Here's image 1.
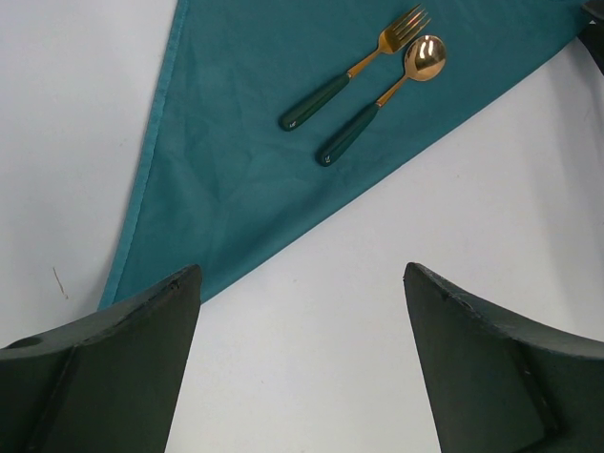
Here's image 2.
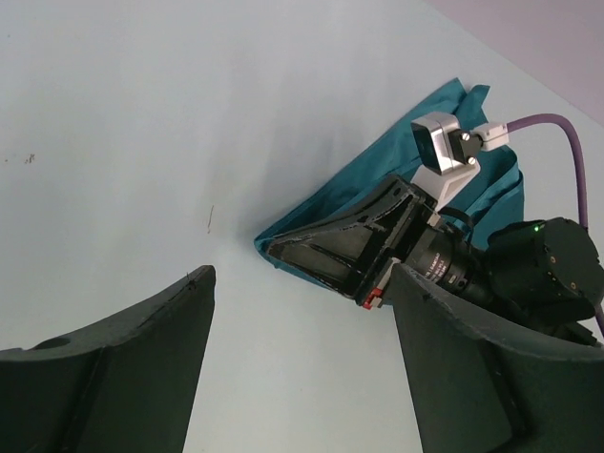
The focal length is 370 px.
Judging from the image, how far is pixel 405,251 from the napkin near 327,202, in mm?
132

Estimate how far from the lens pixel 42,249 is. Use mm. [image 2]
267

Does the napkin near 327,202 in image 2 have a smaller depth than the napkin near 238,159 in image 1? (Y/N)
N

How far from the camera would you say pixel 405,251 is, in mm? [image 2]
279

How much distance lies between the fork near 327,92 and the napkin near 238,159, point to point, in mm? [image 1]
110

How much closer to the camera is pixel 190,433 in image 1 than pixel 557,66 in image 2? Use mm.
267

